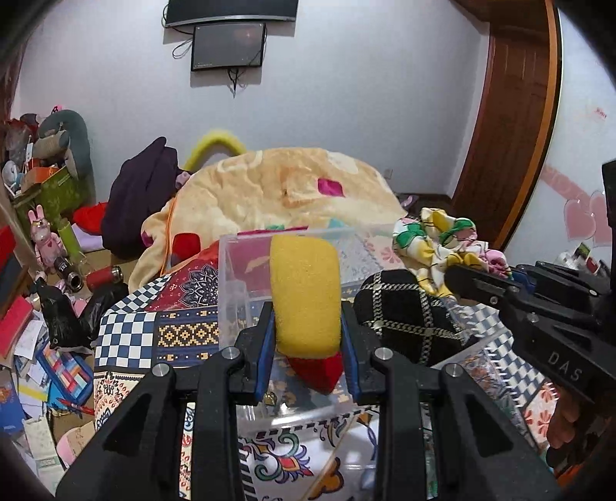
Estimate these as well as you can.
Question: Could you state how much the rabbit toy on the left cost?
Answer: The price of the rabbit toy cannot be determined from the photo.

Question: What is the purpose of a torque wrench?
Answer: A torque wrench is used to tighten a fastener to a specified torque.

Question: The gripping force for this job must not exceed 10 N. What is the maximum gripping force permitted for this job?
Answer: The maximum is 10 N.

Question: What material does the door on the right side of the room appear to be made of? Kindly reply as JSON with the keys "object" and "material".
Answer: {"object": "door", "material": "wood"}

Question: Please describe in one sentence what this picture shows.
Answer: The picture shows a cluttered bedroom in which a black gripper holds an object above a clear container on a bed with a patterned cover, while another black device is visible at the right.

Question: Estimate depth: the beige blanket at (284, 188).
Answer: 0.676 m

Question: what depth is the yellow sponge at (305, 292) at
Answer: 0.110 m

